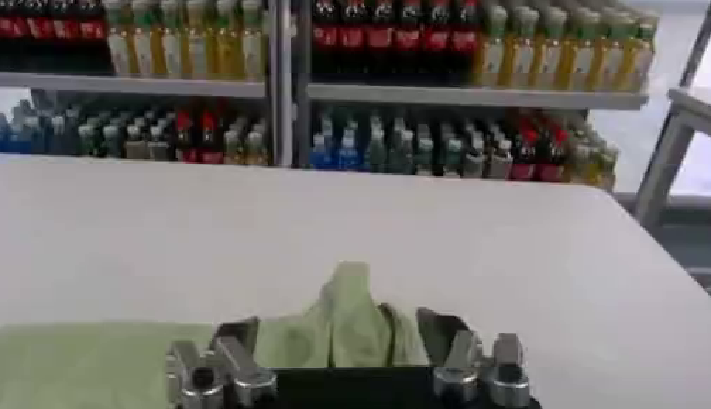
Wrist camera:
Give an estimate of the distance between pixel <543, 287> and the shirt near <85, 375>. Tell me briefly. The straight-line distance between pixel <543, 287> and the shirt near <85, 375> is 37 cm.
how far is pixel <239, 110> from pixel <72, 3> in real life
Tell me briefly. Going straight from pixel <72, 3> to pixel <239, 110> covers 52 cm.
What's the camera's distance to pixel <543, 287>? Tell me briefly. The distance from the camera to pixel <543, 287> is 42 cm.
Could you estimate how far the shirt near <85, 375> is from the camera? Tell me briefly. The camera sees the shirt near <85, 375> at a depth of 30 cm.
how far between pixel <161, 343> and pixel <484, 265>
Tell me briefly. In the real scene, pixel <161, 343> and pixel <484, 265> are separated by 29 cm, point to point.
